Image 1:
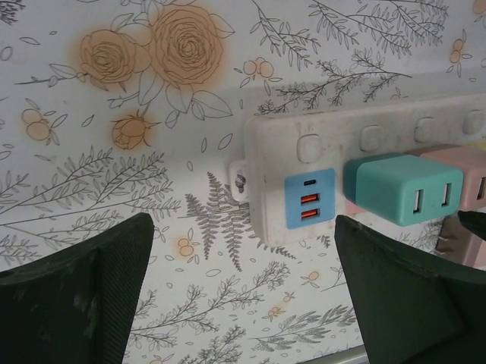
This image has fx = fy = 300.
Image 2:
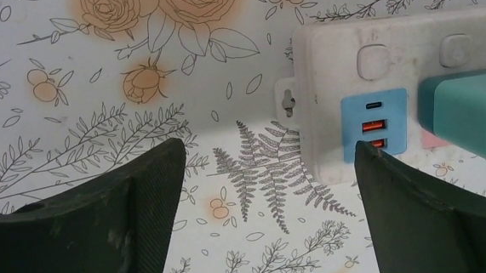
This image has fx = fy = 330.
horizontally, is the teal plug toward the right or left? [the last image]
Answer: Right.
